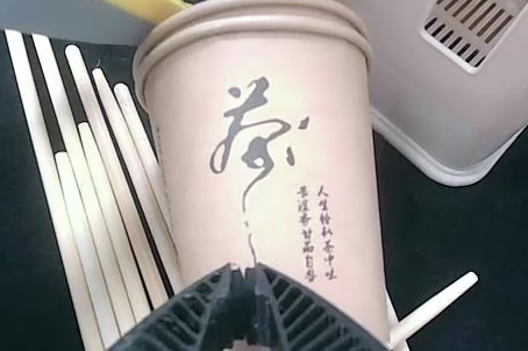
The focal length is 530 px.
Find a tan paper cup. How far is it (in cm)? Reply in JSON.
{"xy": [252, 80], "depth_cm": 13.6}
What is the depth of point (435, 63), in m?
0.173
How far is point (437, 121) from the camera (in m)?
0.191
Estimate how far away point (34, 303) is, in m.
0.174
